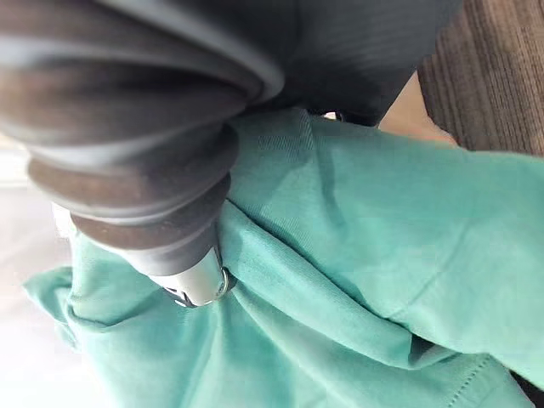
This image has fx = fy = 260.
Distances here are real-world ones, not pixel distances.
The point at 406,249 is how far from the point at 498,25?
27.3 in.

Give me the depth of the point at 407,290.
3.2 in.

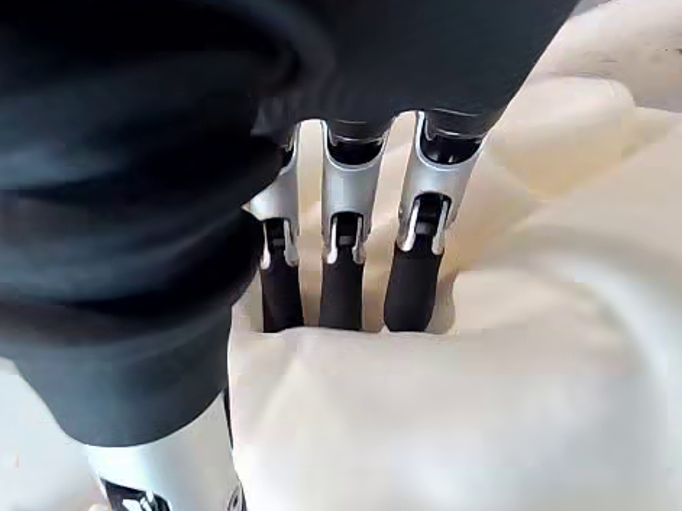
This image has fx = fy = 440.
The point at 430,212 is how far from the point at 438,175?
0.4 in.

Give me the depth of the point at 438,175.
4.4 in.

